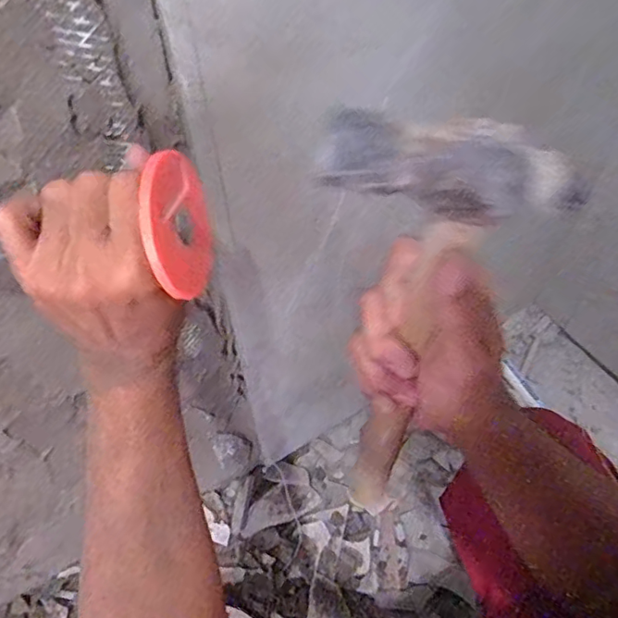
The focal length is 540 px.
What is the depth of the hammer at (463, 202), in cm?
32.0
